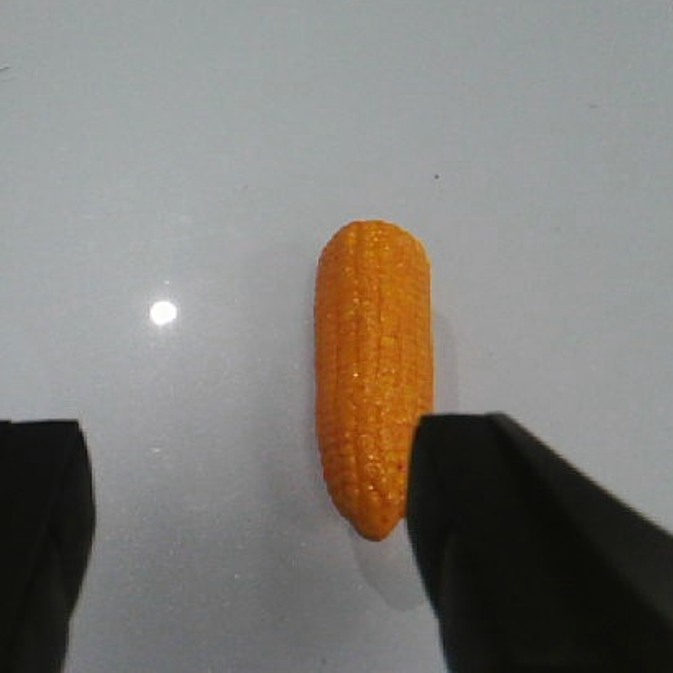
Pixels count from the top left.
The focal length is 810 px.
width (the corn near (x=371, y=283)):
4.5 centimeters
